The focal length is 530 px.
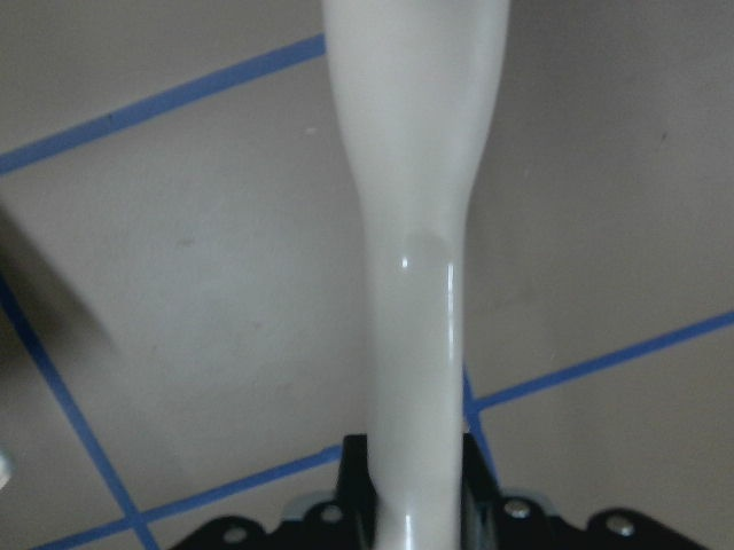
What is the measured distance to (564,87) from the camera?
11.68 inches

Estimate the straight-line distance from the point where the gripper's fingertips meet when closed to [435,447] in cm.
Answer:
4.5

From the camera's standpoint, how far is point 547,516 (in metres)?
0.111

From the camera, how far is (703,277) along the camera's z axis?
1.114ft

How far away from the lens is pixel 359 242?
1.029 ft

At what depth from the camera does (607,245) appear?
1.074 ft

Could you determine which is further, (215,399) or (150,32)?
(215,399)

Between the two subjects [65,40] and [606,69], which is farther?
[606,69]

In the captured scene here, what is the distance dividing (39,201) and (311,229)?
0.150 metres

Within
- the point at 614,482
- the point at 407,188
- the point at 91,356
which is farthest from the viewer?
the point at 614,482

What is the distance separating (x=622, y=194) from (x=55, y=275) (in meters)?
0.336

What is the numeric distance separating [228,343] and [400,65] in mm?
257

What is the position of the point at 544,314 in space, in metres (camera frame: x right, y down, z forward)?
(0.109, 0.028, 0.338)

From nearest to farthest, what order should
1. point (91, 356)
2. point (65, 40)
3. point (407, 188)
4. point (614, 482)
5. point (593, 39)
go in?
point (407, 188)
point (65, 40)
point (593, 39)
point (91, 356)
point (614, 482)

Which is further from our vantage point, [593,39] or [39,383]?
[39,383]

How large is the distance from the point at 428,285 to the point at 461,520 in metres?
0.071

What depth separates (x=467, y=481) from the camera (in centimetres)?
13.2

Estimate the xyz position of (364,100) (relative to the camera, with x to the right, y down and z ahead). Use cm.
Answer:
(-0.2, -3.4, 10.6)

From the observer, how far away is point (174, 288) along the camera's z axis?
0.313 meters

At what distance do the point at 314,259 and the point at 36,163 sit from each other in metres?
0.159

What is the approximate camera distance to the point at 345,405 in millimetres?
346

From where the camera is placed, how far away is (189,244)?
305 mm

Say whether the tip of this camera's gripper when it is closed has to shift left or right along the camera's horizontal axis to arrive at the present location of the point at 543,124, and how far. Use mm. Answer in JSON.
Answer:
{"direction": "right", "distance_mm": 85}

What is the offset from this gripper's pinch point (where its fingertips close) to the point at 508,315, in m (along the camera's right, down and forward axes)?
(0.075, -0.032, 0.177)

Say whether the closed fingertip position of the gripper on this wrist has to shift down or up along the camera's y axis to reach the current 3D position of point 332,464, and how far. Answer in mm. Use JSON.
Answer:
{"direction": "down", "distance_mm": 71}

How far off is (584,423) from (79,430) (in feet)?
1.095

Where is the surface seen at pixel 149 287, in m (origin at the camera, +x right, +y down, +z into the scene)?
(-0.132, 0.009, 0.311)
